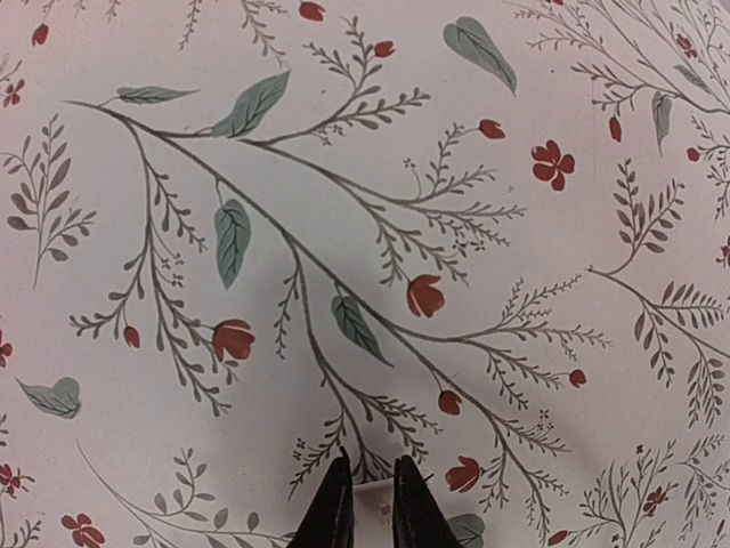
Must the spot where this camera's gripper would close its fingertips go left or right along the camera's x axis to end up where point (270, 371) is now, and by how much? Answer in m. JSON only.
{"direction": "left", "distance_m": 0.027}

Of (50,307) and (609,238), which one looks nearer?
(50,307)

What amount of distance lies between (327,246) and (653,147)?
0.13 m

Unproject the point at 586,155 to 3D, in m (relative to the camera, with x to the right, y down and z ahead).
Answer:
(0.075, -0.039, 0.114)

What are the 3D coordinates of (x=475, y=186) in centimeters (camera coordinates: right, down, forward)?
(3.1, -2.5, 10.8)

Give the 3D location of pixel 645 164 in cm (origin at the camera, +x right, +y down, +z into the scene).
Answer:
(10.5, -4.0, 11.8)

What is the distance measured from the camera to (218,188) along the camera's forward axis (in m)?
0.10

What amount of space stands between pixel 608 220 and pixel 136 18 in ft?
0.58

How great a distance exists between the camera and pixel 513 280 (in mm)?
108

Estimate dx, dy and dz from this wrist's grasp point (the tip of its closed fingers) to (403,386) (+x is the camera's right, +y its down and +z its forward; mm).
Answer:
(9, -21, 9)

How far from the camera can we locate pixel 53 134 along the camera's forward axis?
0.310 feet

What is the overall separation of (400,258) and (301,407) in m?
0.05

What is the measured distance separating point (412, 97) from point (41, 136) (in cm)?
12.4

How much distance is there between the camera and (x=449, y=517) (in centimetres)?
10.2

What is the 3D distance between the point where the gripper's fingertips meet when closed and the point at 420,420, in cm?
2.0

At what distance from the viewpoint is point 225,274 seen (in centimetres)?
9.9

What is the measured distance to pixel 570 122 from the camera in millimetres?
114

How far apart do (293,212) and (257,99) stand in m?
0.04

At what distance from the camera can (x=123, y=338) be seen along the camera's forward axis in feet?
0.31

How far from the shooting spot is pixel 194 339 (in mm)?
97

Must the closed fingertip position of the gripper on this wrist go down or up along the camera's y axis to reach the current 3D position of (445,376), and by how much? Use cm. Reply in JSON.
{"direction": "up", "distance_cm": 2.3}

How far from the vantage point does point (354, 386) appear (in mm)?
101

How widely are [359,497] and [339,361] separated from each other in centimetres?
3.8
